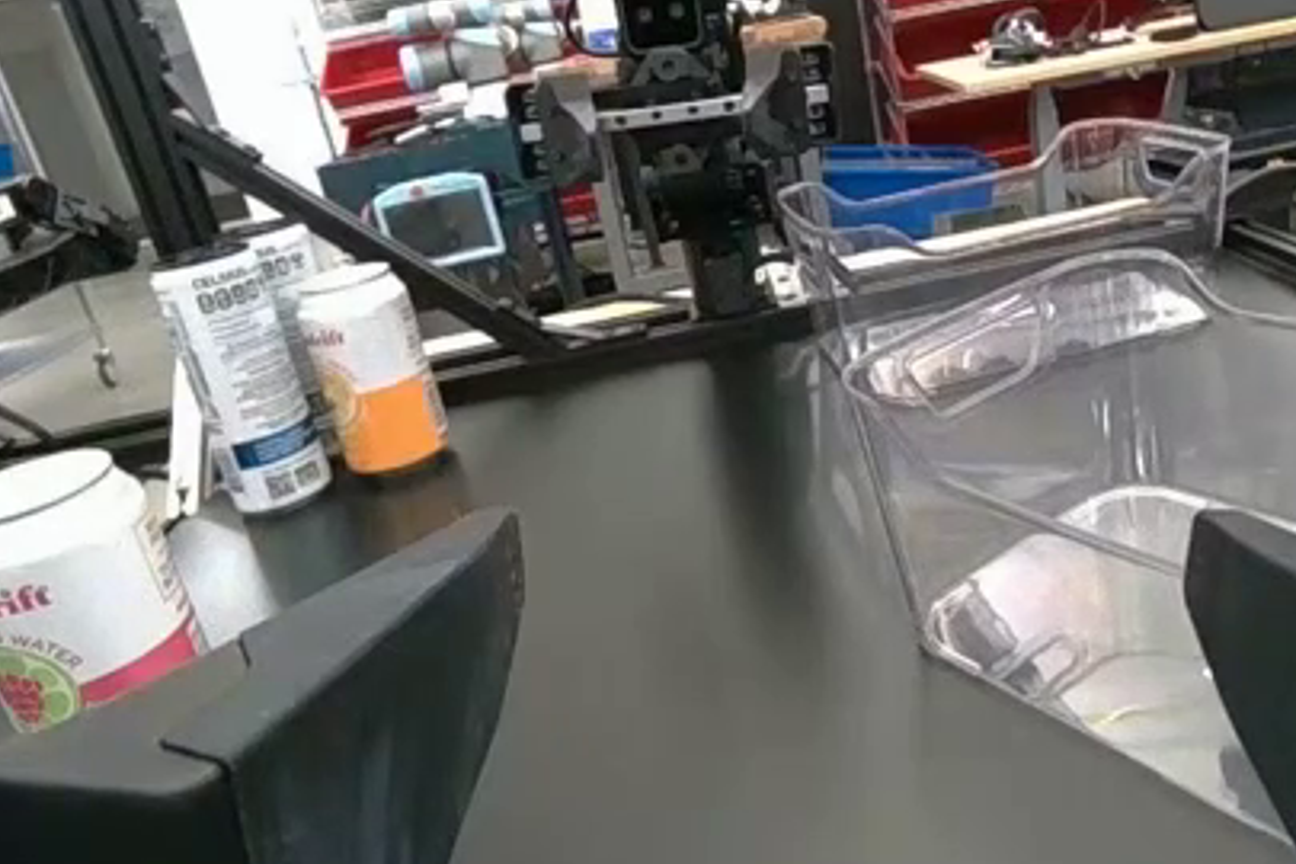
Operator: What's the minimum gripper opening that fits around the orange can located at <360, 328>?
Robot: roughly 0.058 metres
